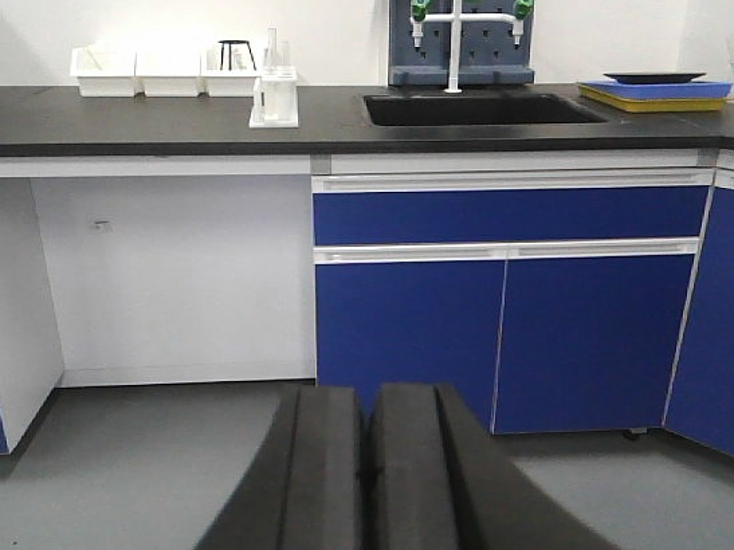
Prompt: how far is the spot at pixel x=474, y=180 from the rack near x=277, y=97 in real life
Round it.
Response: The real-world distance between the rack near x=277, y=97 and the spot at pixel x=474, y=180 is approximately 42 cm.

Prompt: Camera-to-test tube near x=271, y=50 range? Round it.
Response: The camera depth at the test tube near x=271, y=50 is 148 cm.

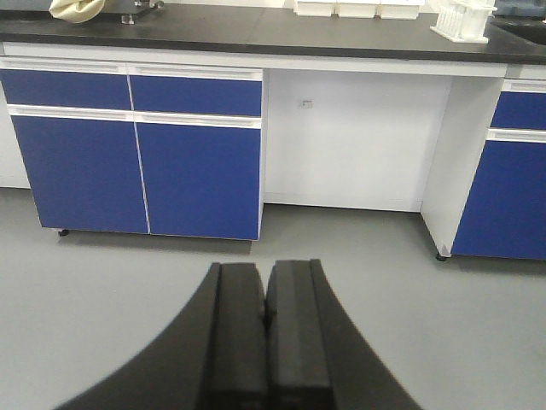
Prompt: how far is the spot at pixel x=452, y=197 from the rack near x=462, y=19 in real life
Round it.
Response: The real-world distance between the rack near x=462, y=19 and the spot at pixel x=452, y=197 is approximately 55 cm.

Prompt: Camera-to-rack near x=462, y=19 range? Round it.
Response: The camera depth at the rack near x=462, y=19 is 121 cm.

